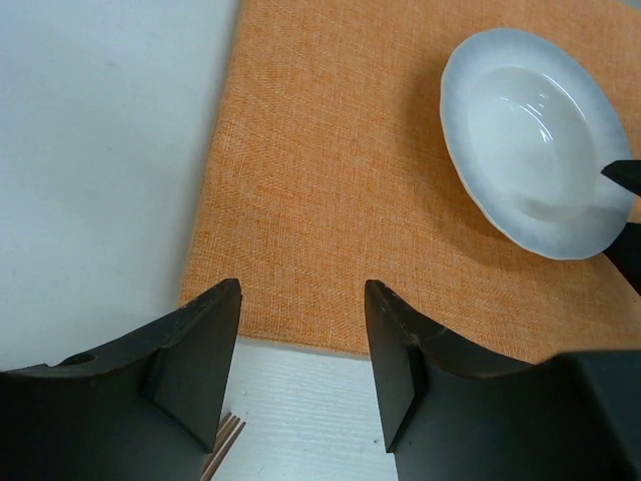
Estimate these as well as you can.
the spot at pixel (216, 404) camera distance (cm):
11.8
larger camera distance the spot at pixel (614, 284) or the spot at pixel (273, 354):
spot at pixel (614, 284)
the spot at pixel (600, 250) ↔ the spot at pixel (216, 404) distance (cm):
28.0
the spot at pixel (138, 137) distance to camera (cm):
22.8
